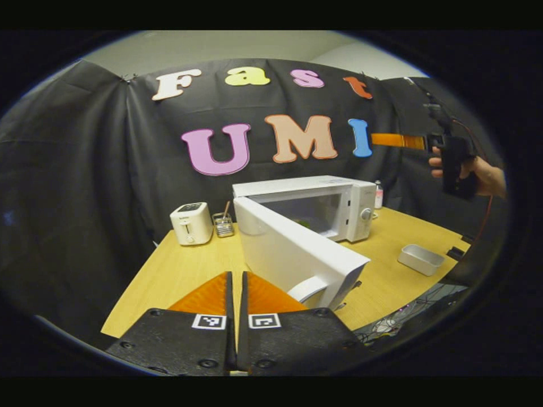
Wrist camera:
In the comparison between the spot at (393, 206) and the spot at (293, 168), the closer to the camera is the spot at (293, 168).
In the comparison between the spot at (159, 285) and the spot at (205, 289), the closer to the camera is the spot at (205, 289).
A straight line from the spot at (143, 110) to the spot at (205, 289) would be 92.8 cm long.
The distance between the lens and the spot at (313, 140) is 84.6 cm.
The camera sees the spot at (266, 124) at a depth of 78.5 cm.
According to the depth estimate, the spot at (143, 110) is 58.6 cm from the camera.
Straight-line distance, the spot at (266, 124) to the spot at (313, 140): 24.9 cm.
